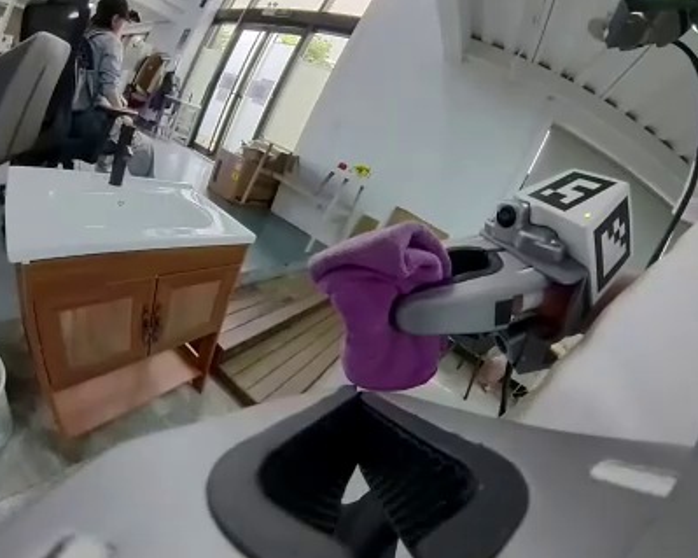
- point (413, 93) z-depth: 2.374m
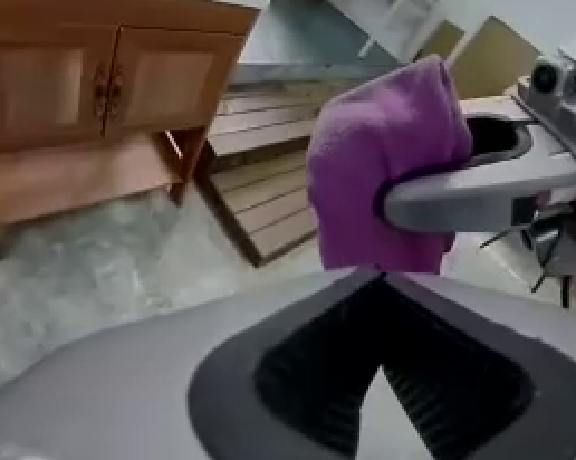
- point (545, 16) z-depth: 1.509m
